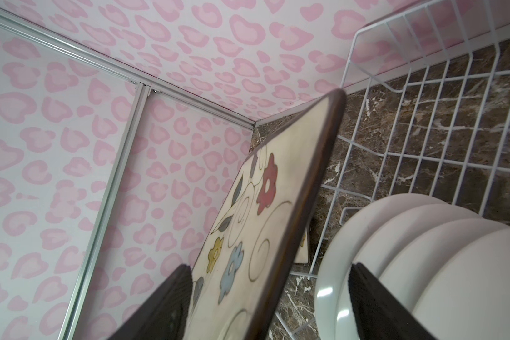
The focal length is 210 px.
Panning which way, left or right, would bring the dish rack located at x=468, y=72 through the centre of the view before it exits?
Right
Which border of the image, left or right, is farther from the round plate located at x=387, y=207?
Left
